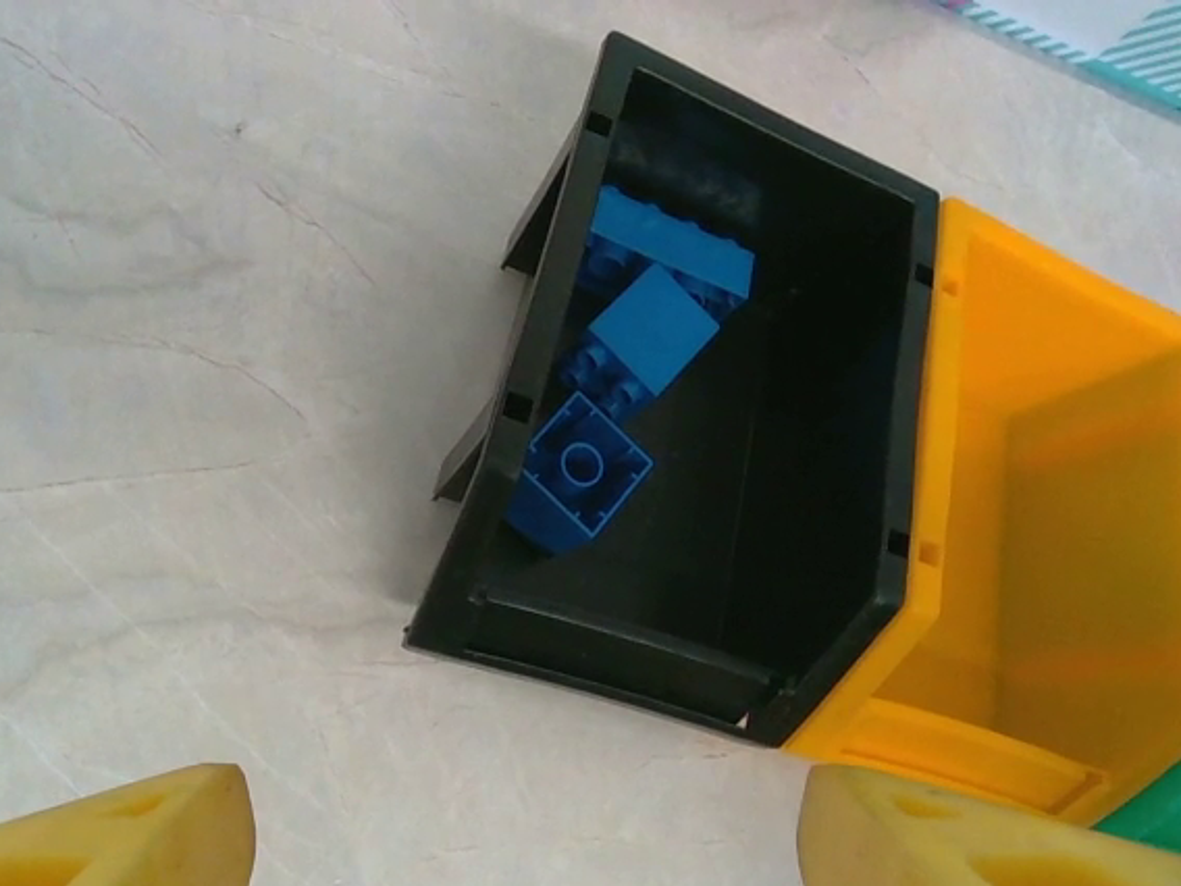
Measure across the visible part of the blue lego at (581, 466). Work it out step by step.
Physical size ~ 4.5 cm
Edges: (524, 536), (614, 427)
Apparent size = sqrt((614 - 524)**2 + (536 - 427)**2) = 141 px
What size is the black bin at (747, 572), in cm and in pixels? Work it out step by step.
Physical size ~ 18.2 cm
Edges: (627, 699), (784, 119)
Apparent size = sqrt((784 - 627)**2 + (699 - 119)**2) = 601 px
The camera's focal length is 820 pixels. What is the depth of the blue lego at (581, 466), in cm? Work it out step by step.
Distance = focal length * physical size / apparent size = 820 * 4.5 / 141 = 26.2 cm
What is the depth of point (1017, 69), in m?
0.418
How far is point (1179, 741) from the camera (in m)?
0.251
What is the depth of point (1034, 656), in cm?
30.4
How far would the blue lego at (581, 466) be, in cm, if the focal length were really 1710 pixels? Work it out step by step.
Distance = focal length * physical size / apparent size = 1710 * 4.5 / 141 = 54.6 cm
